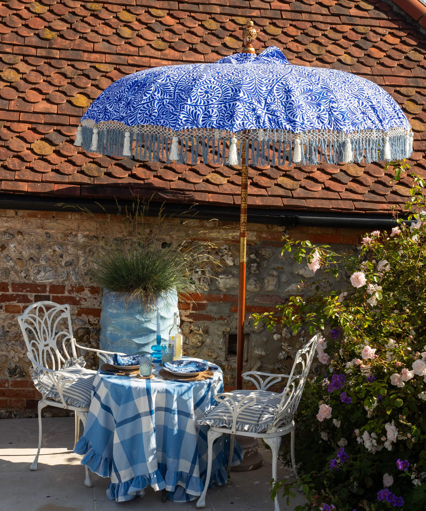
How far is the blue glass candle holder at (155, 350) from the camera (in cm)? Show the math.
Edges: (157, 334), (157, 363)
Real span ~ 21.6 cm
Apparent span = 363 - 334 = 29 px
Focal length ~ 580 px
Distance from the camera = focal length * real span / apparent span = 580 * 21.6 / 29 = 432.0 cm
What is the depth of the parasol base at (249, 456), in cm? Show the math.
Edges: (246, 436), (246, 471)
Real span ~ 26.2 cm
Apparent span = 471 - 436 = 35 px
Distance from the camera = focal length * real span / apparent span = 580 * 26.2 / 35 = 434.2 cm
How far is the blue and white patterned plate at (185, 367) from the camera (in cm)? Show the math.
Edges: (162, 366), (208, 368)
Real span ~ 30.7 cm
Apparent span = sqrt((208 - 162)**2 + (368 - 366)**2) = 46 px
Distance from the camera = focal length * real span / apparent span = 580 * 30.7 / 46 = 387.1 cm
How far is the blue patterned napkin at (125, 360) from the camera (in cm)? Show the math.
Edges: (111, 358), (139, 359)
Real span ~ 19.0 cm
Apparent span = sqrt((139 - 111)**2 + (359 - 358)**2) = 28 px
Distance from the camera = focal length * real span / apparent span = 580 * 19.0 / 28 = 393.6 cm
